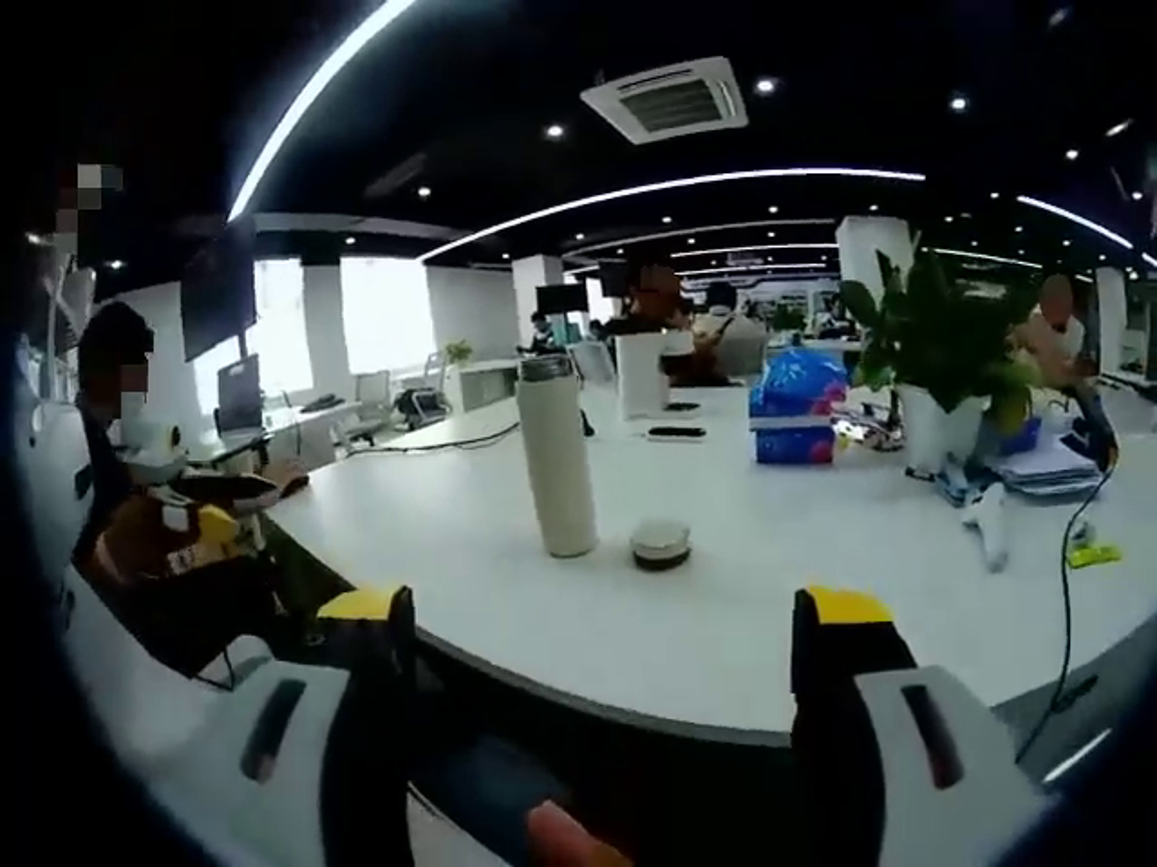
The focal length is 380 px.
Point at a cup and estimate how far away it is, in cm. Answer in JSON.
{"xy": [554, 457], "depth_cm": 37.6}
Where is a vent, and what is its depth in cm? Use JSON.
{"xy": [666, 98], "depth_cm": 191.9}
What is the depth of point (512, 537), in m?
0.46
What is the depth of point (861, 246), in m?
4.48
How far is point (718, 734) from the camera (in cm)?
17.6
